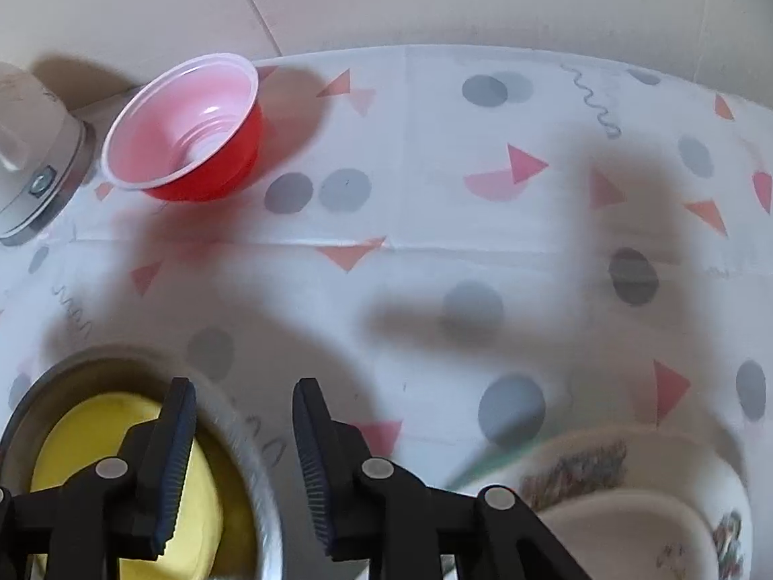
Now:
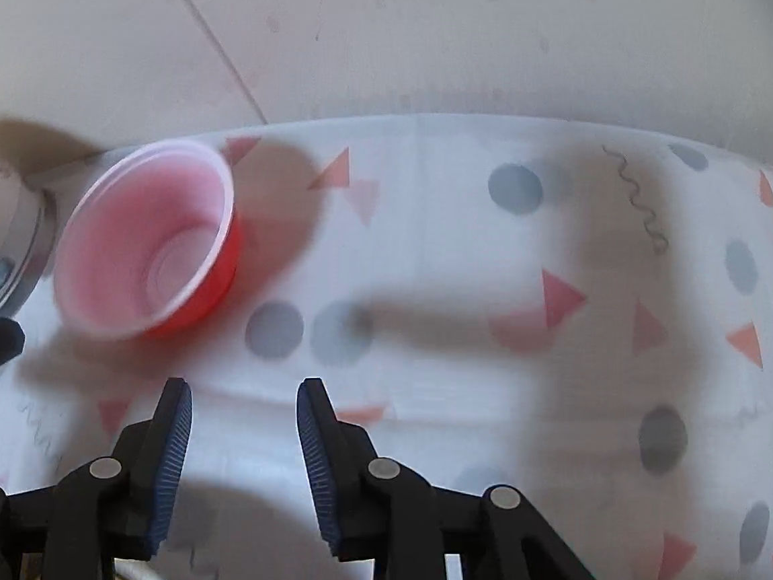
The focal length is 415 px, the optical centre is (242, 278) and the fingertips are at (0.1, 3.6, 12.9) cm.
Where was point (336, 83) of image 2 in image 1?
[340, 21]
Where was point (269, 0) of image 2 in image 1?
out of view
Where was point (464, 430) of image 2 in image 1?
[450, 256]
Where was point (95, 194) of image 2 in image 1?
[139, 101]
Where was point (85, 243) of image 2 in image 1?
[129, 132]
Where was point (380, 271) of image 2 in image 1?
[376, 147]
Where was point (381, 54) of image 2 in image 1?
out of view
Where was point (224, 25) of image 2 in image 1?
out of view
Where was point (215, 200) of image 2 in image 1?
[241, 99]
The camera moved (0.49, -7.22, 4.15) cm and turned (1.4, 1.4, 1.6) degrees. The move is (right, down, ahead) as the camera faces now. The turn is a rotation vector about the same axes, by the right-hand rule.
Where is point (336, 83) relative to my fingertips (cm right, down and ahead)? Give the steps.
In image 1: (340, 21)
Lens distortion: too large to triangulate
Estimated depth ≈ 23.6 cm
Right of the camera ≈ 5.9 cm
Down from the camera ≈ -12.3 cm
Offset = (right, down, depth) − fingertips = (5.9, -12.3, 23.6) − (0.1, 3.6, 12.9) = (5.8, -15.9, 10.7) cm
Would closing now pinch that exact spot? no
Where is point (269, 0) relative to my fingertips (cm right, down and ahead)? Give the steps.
In image 1: out of view, so can't triangulate
Estimated depth ≈ 19.0 cm
Right of the camera ≈ 1.5 cm
Down from the camera ≈ -15.3 cm
Offset = (right, down, depth) − fingertips = (1.5, -15.3, 19.0) − (0.1, 3.6, 12.9) = (1.4, -18.9, 6.1) cm
Would closing now pinch that exact spot? no
